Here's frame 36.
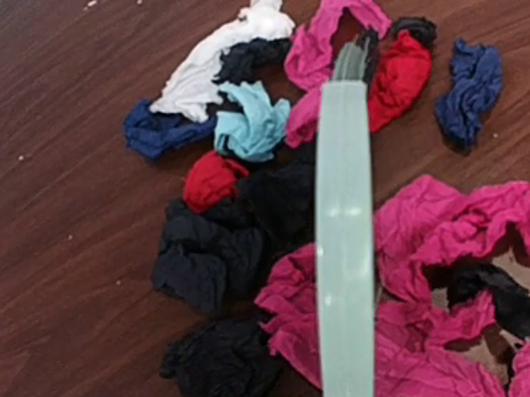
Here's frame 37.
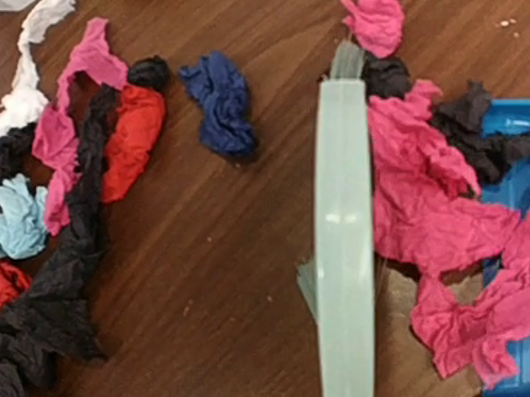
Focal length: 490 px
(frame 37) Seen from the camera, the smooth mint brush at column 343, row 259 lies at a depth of 8.1 centimetres.
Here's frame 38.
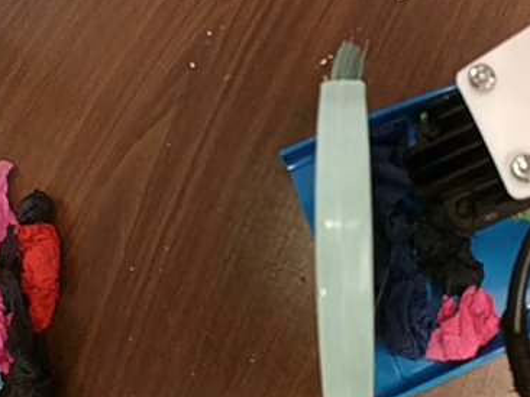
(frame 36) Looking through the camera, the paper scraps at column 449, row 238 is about 18.4 centimetres away.
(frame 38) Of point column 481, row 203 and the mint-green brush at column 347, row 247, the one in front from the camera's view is the mint-green brush at column 347, row 247.
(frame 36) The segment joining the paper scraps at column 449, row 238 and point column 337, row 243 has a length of 11.9 centimetres.
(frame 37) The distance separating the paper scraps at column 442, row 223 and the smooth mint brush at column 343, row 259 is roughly 10.6 centimetres.
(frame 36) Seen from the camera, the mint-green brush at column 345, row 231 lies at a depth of 8.1 centimetres.
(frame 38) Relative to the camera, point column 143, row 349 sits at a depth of 23.4 centimetres.
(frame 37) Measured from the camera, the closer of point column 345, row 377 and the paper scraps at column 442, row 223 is point column 345, row 377.
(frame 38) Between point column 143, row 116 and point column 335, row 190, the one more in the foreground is point column 335, row 190.
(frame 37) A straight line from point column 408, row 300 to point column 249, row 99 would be 12.0 centimetres long.
